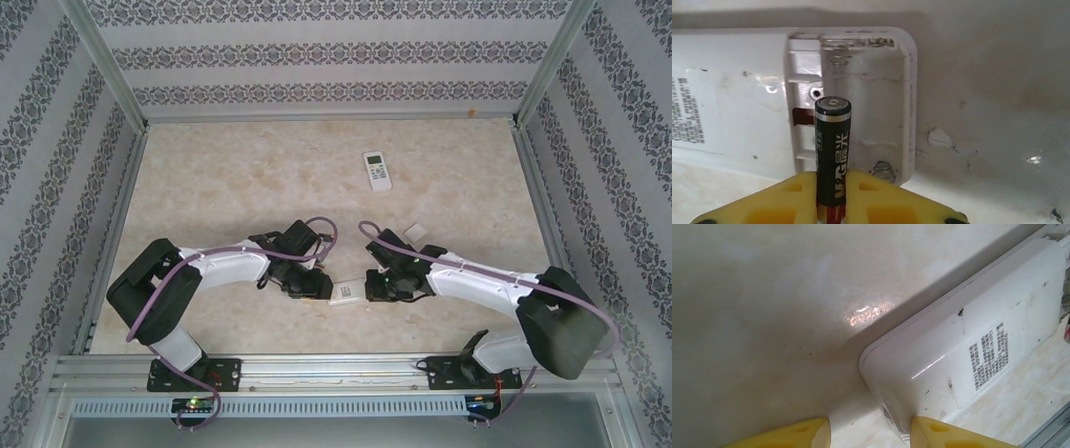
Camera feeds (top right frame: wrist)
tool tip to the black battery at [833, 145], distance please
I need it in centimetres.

It's 1.7 centimetres.

